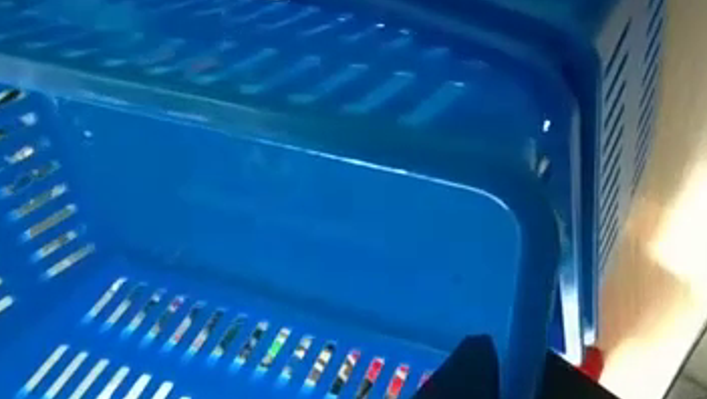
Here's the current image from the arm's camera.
Of point x=695, y=144 and point x=643, y=230, the camera is farther from point x=643, y=230.
Between point x=649, y=309 and point x=484, y=397, the one lying at greater depth is point x=649, y=309.
The range from the camera to point x=641, y=295 is twenty-six centimetres.
The depth of point x=647, y=258 is twenty-three centimetres.
